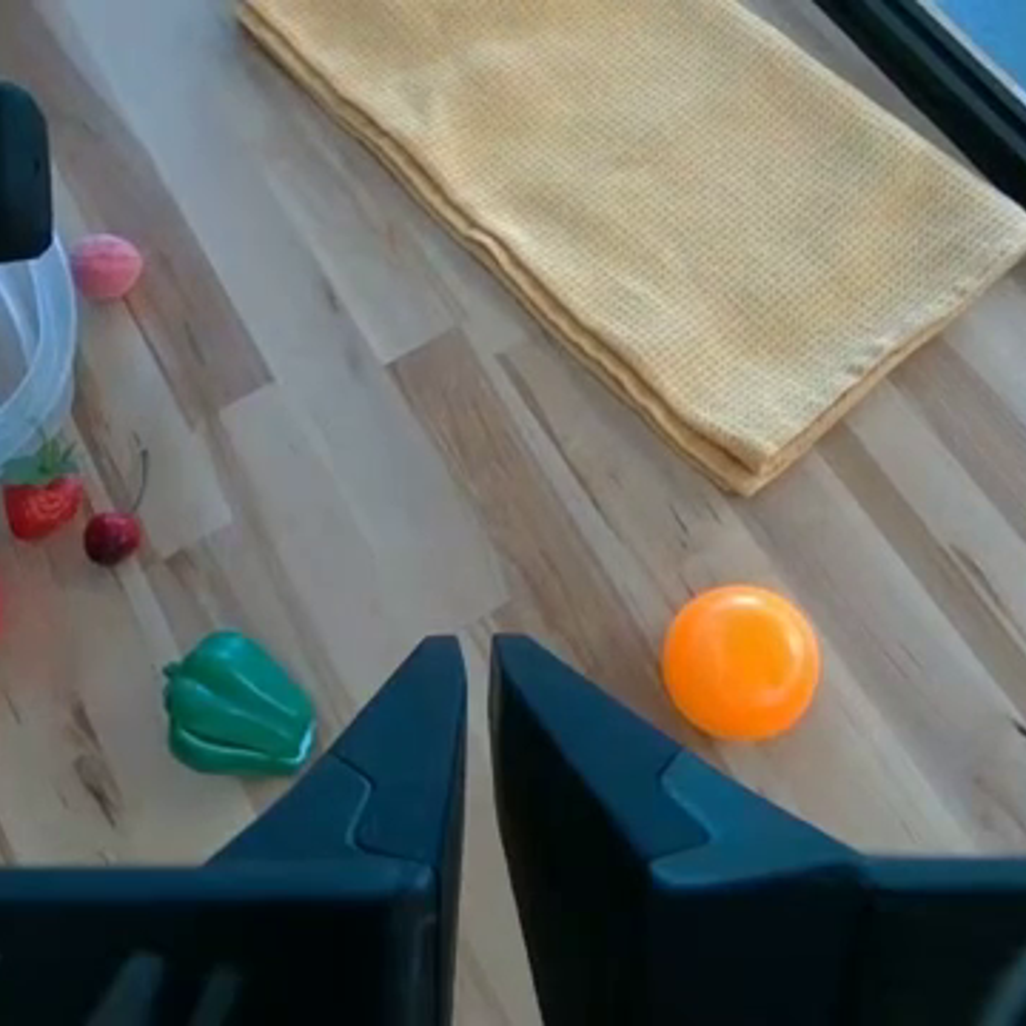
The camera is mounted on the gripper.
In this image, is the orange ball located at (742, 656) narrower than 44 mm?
no
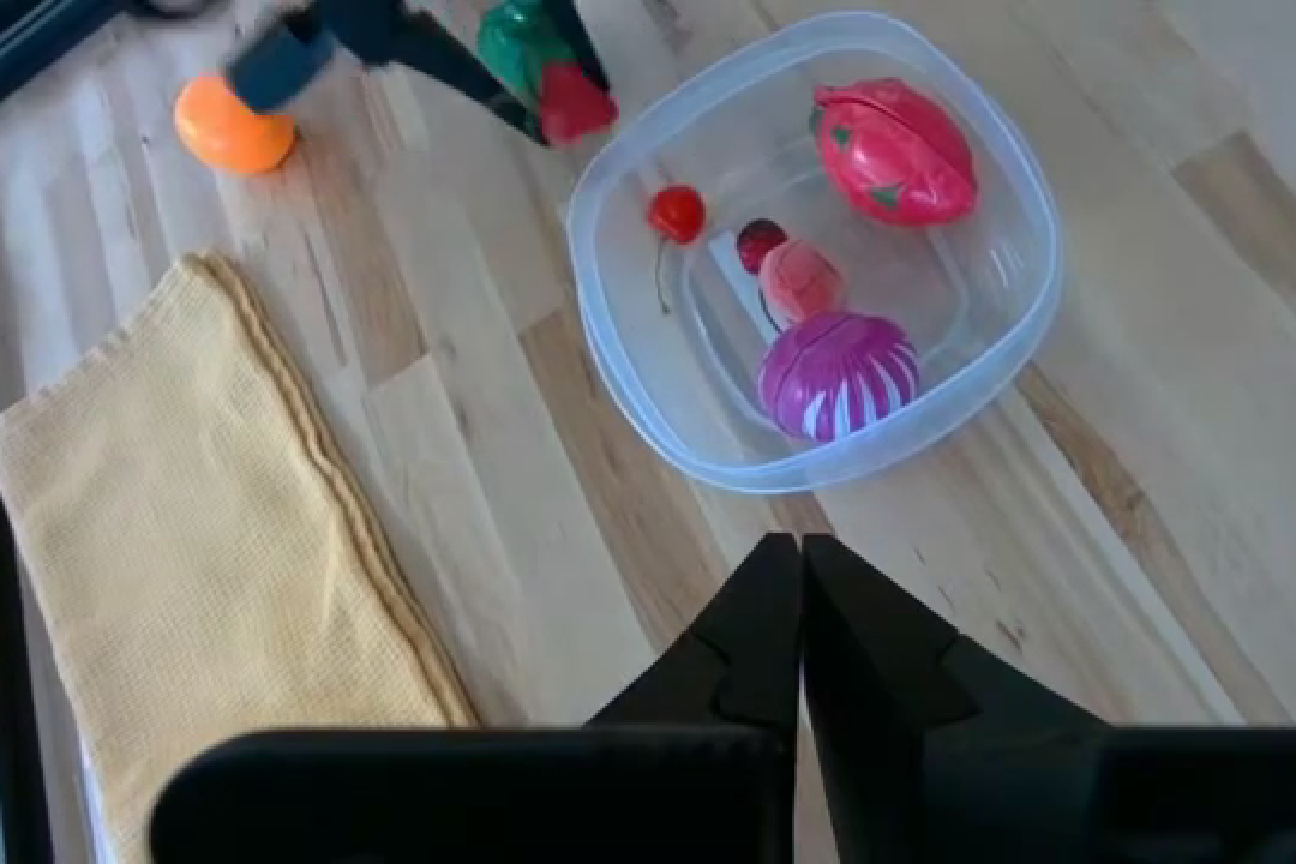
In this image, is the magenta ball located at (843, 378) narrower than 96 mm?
yes
